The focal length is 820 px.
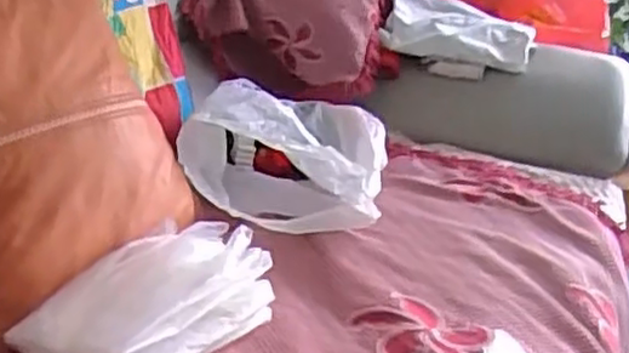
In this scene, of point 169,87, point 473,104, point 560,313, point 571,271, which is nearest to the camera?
point 560,313

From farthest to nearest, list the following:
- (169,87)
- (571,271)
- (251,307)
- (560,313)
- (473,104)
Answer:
(473,104), (169,87), (571,271), (560,313), (251,307)

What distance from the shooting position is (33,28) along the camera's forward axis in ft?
2.884

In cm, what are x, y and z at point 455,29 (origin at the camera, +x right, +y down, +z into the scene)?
(25.2, -26.3, 146.9)

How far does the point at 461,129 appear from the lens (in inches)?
53.04

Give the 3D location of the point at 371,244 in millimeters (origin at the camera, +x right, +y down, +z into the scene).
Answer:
(69, 83, 1015)

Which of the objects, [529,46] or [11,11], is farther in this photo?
[529,46]

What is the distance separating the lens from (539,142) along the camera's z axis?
1.320 metres

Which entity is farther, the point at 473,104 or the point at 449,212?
the point at 473,104

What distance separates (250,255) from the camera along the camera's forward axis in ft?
2.763

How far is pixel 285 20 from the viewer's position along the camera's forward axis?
140.9cm

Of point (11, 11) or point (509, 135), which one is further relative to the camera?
point (509, 135)

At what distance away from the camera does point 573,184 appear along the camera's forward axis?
126.5 cm

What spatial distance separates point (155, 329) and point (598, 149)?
0.822 meters

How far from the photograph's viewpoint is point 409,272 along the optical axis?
0.986 metres

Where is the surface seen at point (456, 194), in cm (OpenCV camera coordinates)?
(20.3, 2.5, 118.8)

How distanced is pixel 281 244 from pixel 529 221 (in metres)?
0.346

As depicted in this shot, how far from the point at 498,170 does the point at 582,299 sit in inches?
11.55

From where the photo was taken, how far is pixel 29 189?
808 mm

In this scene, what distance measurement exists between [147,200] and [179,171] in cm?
8.2

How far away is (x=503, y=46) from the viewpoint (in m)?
1.466

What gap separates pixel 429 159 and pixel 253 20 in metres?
0.381

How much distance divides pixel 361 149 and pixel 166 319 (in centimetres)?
48.5
